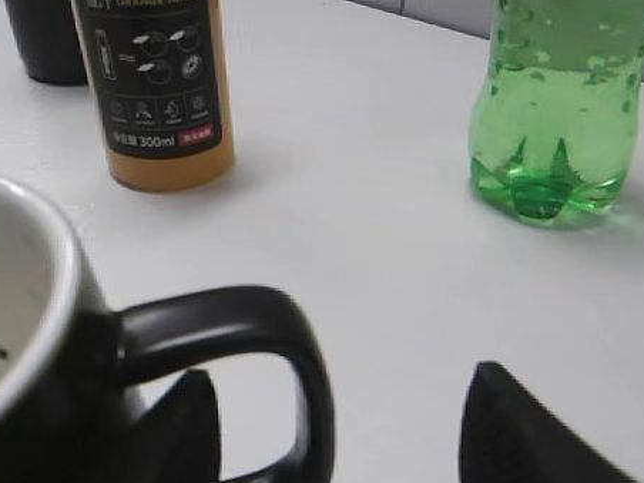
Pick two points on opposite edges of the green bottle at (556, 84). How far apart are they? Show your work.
Physical size: about 5.1 cm
Endpoints: (489, 73), (638, 98)
Apparent size = sqrt((638 - 489)^2 + (98 - 73)^2) = 151 px
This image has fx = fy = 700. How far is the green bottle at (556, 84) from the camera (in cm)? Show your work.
Depth = focal length * physical size / apparent size = 700 * 5.1 / 151 = 23.6 cm
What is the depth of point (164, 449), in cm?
9.1
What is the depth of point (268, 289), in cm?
11.5
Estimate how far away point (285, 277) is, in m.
0.239
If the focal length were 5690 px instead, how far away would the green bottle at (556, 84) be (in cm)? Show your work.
Depth = focal length * physical size / apparent size = 5690 * 5.1 / 151 = 192.2 cm
